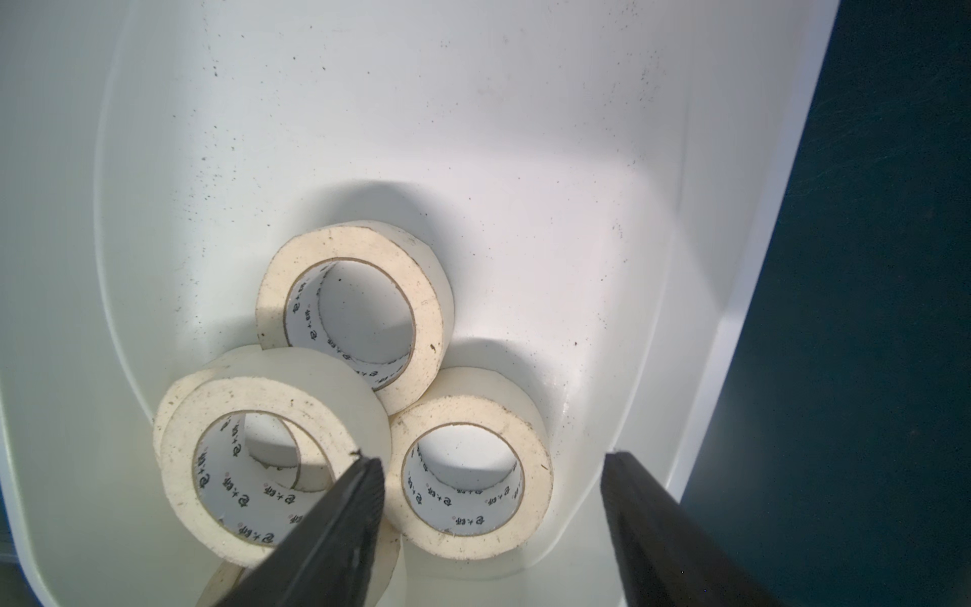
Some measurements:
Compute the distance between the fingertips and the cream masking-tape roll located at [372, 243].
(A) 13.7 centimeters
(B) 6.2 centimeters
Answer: (A) 13.7 centimeters
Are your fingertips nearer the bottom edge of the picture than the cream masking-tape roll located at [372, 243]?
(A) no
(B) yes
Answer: (B) yes
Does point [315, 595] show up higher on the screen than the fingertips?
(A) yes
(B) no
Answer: (B) no
